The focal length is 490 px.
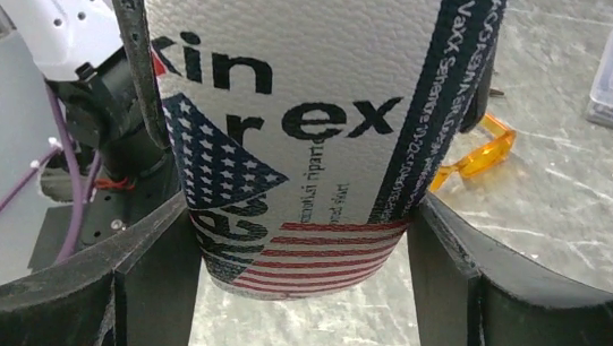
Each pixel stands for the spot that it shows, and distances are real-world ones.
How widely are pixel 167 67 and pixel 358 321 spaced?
0.358 m

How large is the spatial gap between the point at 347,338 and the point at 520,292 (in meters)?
0.347

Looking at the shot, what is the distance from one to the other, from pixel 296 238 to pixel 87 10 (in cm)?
33.6

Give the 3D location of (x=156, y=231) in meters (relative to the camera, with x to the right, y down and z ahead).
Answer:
(-0.033, 0.013, 0.111)

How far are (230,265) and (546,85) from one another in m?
0.534

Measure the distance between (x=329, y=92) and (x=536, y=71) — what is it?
22.40 inches

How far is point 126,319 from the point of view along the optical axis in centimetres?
9.1

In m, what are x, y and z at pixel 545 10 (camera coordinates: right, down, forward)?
(0.326, -0.221, 0.639)

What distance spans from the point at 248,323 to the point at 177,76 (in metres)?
0.361

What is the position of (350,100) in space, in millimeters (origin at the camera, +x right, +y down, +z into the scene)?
(7, -12, 80)

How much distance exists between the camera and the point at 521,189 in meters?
0.468

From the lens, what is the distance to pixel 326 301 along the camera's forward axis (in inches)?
16.44

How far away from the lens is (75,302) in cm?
7.4

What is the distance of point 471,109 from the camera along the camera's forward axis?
104 millimetres

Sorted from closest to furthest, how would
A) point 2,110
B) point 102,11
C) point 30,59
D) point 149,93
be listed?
point 149,93, point 102,11, point 2,110, point 30,59

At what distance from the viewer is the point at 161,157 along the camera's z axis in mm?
494

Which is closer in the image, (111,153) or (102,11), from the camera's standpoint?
(102,11)

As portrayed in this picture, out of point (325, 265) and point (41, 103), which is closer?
point (325, 265)

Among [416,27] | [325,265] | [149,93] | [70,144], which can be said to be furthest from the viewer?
[70,144]

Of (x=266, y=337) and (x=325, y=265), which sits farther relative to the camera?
(x=266, y=337)

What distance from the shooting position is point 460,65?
7.8 centimetres

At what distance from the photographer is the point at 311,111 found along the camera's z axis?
0.081 m

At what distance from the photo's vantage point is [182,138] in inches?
3.63
